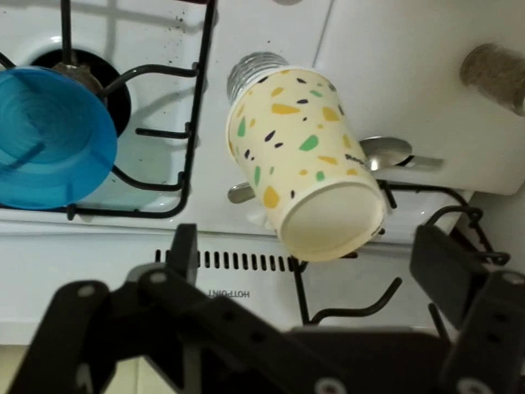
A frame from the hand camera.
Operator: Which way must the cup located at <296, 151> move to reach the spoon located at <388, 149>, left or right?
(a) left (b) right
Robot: b
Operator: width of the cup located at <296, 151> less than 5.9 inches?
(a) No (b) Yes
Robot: b
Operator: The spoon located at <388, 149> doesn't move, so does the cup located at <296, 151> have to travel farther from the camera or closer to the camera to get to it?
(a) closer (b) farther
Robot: b
